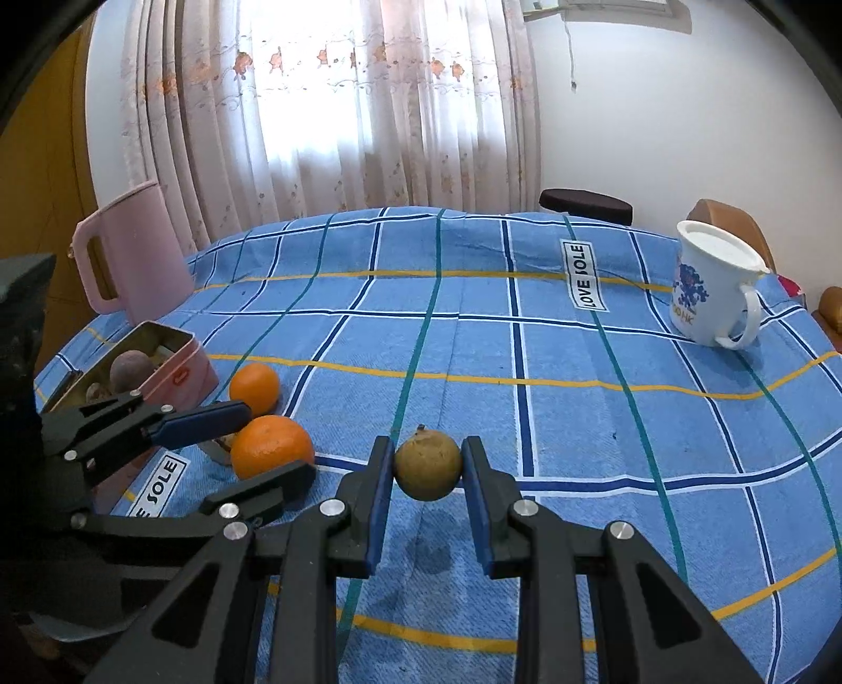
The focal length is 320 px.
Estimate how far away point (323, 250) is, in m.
0.386
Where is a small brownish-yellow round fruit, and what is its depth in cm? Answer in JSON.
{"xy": [428, 463], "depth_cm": 10.7}
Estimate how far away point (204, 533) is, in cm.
7.3
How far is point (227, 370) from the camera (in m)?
0.249
